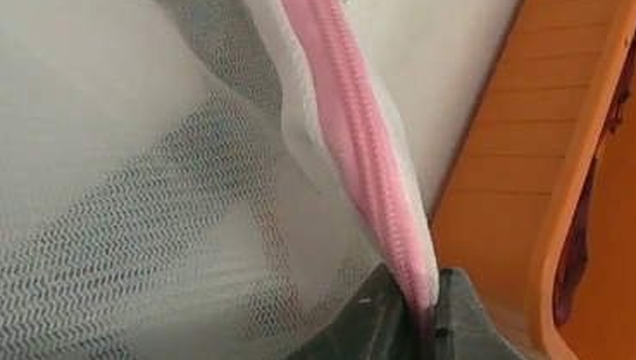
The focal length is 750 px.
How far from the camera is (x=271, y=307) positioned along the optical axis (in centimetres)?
16.3

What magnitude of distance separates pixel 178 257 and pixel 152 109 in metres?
0.04

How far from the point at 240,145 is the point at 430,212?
1.071 feet

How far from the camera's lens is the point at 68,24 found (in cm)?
18.7

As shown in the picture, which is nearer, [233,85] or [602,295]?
[233,85]

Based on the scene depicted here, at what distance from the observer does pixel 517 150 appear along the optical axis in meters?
0.45

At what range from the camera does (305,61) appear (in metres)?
0.13

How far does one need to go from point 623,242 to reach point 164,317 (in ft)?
1.85

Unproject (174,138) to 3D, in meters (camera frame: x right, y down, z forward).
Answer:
(-0.031, -0.009, 0.174)

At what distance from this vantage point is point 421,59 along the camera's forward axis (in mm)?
457

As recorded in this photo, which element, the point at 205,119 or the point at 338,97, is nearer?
the point at 338,97

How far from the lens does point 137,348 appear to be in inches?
6.17

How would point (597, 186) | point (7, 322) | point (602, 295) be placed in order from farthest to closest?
point (597, 186) → point (602, 295) → point (7, 322)

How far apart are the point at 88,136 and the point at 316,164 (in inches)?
2.62

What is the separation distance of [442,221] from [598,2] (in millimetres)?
177

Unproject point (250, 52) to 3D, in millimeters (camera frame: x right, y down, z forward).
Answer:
(-14, -28, 173)

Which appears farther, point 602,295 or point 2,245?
point 602,295

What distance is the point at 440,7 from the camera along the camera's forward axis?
0.47 meters

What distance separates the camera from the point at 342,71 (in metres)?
0.12

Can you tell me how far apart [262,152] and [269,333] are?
40 mm

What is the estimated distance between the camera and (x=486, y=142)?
0.48 metres

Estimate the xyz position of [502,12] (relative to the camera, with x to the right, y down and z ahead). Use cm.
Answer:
(13.4, -12.1, 52.8)

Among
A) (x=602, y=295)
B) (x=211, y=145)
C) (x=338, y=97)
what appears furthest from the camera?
(x=602, y=295)
